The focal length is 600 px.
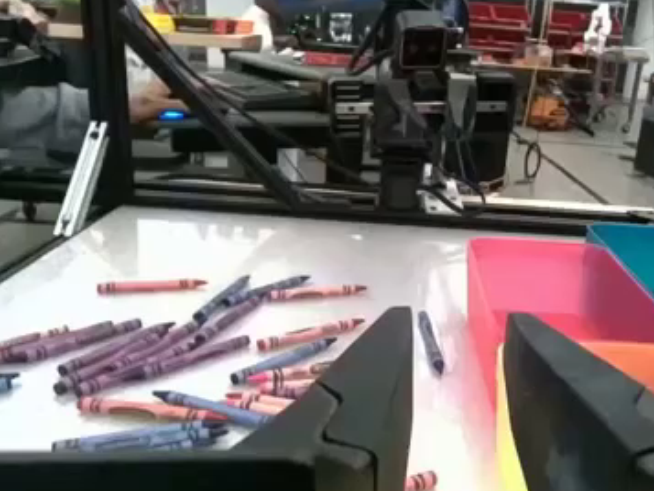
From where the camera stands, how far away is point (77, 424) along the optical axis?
1.086 ft

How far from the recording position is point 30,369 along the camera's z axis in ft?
1.226

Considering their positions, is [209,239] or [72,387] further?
[209,239]

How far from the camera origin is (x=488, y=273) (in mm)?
486

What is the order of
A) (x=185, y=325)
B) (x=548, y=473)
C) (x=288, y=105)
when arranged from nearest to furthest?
1. (x=548, y=473)
2. (x=185, y=325)
3. (x=288, y=105)

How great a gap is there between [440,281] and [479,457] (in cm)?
21.6

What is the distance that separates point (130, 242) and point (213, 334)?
198 millimetres

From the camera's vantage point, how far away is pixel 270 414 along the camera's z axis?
12.82 inches

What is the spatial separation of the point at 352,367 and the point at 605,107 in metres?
4.498

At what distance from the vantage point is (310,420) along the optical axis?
0.214 ft

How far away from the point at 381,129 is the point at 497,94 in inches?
5.15

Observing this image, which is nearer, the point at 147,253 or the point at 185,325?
the point at 185,325

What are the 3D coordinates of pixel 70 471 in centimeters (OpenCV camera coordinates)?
(-1.5, 1.3, 3.8)

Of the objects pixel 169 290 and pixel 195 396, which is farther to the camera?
pixel 169 290

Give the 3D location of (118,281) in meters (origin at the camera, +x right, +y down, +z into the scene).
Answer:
(-0.160, 0.028, 0.490)

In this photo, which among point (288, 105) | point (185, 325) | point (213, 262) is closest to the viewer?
point (185, 325)

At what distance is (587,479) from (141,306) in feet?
1.367

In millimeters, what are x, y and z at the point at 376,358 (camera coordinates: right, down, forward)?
(7, 15, 82)

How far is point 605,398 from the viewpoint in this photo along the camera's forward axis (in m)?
0.067

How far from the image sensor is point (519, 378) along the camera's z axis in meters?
0.093

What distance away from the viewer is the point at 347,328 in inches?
16.49

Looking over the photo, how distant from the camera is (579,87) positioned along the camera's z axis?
399.2 centimetres

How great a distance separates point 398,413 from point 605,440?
0.084 feet
